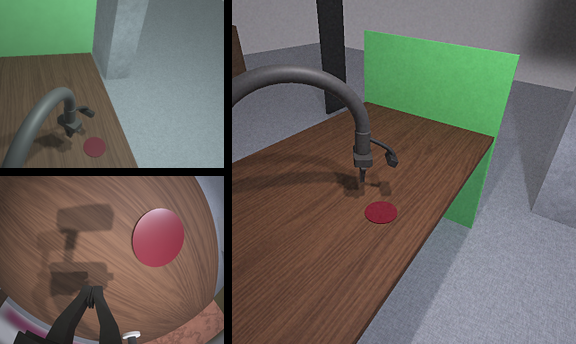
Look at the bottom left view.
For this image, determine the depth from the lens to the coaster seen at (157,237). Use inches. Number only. 5.0
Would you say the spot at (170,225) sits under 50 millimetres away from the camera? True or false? false
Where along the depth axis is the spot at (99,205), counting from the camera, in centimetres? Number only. 10.7
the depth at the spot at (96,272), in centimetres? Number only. 15.8
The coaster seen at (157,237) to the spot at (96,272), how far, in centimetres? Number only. 11.7
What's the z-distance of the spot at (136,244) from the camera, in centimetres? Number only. 13.1
